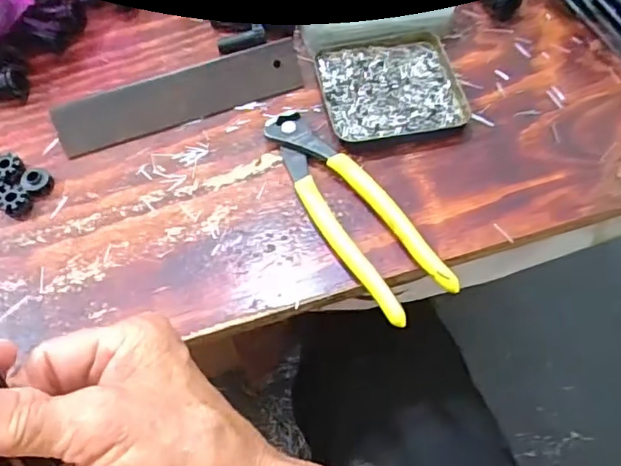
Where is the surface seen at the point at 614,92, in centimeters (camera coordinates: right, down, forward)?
(21.9, -10.2, 41.2)

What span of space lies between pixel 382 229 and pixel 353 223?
0.77 inches

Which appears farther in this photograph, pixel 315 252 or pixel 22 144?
pixel 22 144

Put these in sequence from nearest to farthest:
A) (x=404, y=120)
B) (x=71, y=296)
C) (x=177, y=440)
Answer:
(x=177, y=440) < (x=71, y=296) < (x=404, y=120)

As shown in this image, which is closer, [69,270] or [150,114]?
[69,270]

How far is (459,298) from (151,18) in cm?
76.4

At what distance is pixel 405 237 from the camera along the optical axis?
1.131 feet

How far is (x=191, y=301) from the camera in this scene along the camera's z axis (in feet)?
1.11

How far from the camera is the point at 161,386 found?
22.2cm

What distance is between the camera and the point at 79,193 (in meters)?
0.39

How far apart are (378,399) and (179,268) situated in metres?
0.20

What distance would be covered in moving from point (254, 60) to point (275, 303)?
0.601 ft

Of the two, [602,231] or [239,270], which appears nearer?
[239,270]

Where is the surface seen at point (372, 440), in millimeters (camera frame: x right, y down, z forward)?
(48, 163, 446)

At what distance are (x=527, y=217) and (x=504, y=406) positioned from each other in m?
0.74

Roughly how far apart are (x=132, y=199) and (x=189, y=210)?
4.1cm

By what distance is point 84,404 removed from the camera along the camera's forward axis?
21.0cm

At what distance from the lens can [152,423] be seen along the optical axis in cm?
20.9

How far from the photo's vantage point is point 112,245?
1.194 feet

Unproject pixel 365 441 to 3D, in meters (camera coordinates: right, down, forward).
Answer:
(0.044, 0.165, 0.451)

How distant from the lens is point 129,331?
24.3 cm

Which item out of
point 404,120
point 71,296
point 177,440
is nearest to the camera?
point 177,440

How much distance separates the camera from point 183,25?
0.47 metres
